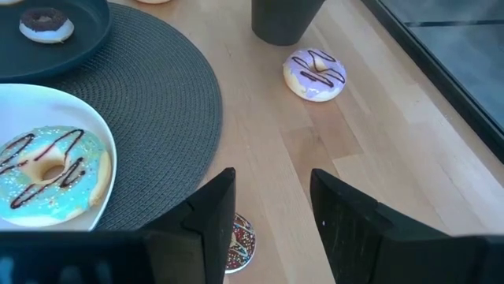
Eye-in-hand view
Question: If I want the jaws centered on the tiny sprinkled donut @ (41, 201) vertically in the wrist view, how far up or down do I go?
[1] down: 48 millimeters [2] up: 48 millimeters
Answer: [1]

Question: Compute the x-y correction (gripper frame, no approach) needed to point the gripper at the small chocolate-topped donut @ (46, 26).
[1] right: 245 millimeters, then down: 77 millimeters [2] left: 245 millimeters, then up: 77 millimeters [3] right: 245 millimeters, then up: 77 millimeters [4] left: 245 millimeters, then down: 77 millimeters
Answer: [2]

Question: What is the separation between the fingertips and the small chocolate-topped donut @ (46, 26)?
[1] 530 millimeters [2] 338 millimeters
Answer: [2]

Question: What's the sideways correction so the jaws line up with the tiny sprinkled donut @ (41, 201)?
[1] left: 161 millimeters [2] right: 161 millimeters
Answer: [1]

